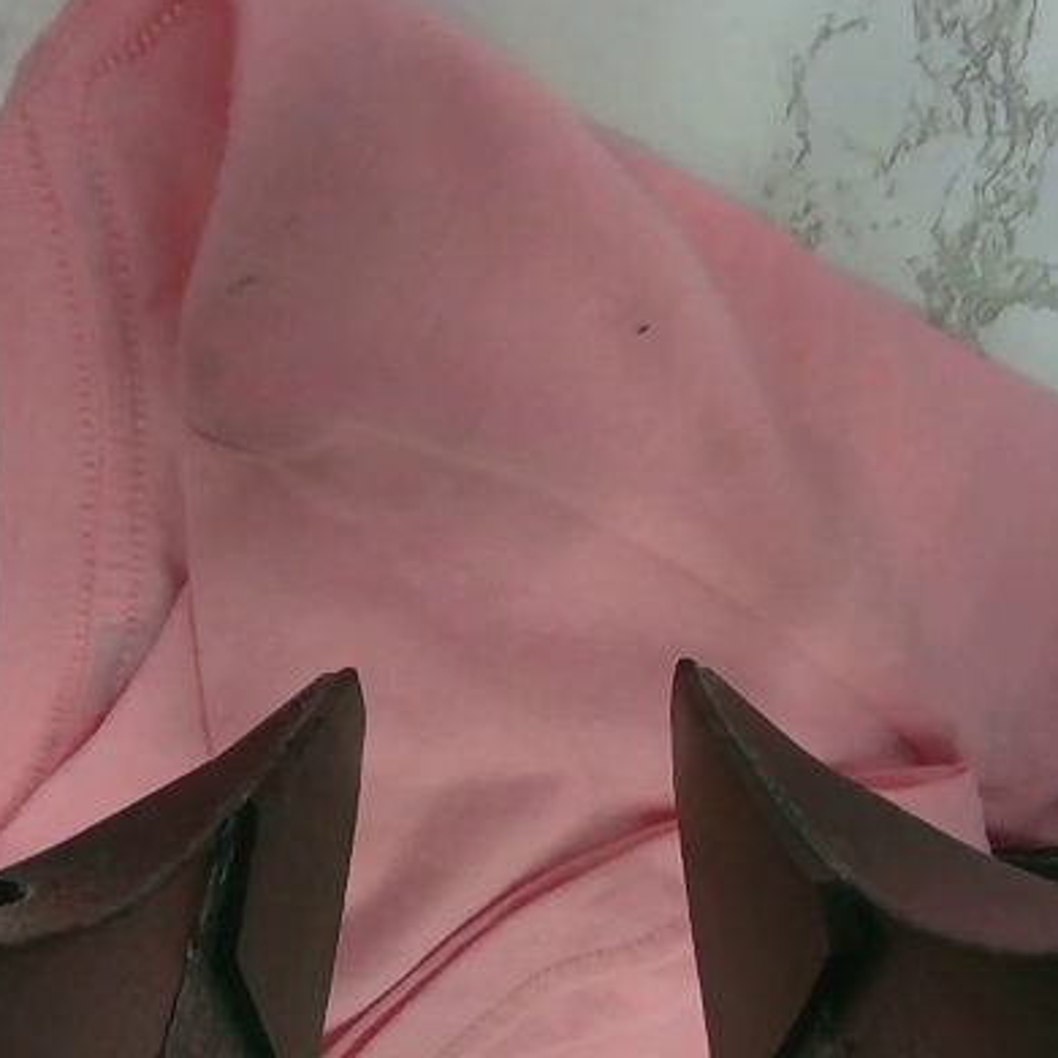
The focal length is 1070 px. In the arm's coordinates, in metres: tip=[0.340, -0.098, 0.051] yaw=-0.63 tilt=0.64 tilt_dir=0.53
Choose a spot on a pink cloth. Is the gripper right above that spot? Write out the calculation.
Pink cloth: pixel (389, 375)
Going straight down, the gripper lands at: (459, 619)
Error right in the picture ≈ -0.011 m
Error up in the picture ≈ 0.041 m
Picture right, in the arm's axes = (cos(yaw), sin(yaw)) = (cos(-0.63), sin(-0.63)) = (0.808, -0.589)
Picture up, in the arm's axes = (-sin(yaw), cos(yaw)) = (0.589, 0.808)
Move = error right × picture right + error up × picture up = -0.011 × (0.808, -0.589) + 0.041 × (0.589, 0.808) = (0.015, 0.040) m
New position = tip + move = (0.340, -0.098) + (0.015, 0.040) = (0.355, -0.058) m
Length of the move = √(0.015² + 0.040²) = 0.043 m
Lined up (within 0.02 m)? 0.043 ≥ 0.02, so no
